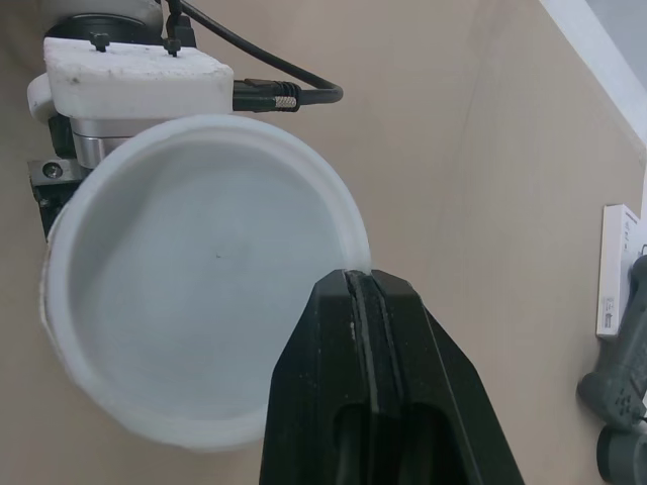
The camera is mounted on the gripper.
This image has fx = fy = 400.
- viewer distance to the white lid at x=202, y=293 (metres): 0.102
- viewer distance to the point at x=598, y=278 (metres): 0.517
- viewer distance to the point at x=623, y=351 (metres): 0.461
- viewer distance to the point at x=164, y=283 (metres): 0.099
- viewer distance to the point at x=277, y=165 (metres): 0.097
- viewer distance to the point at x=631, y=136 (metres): 0.631
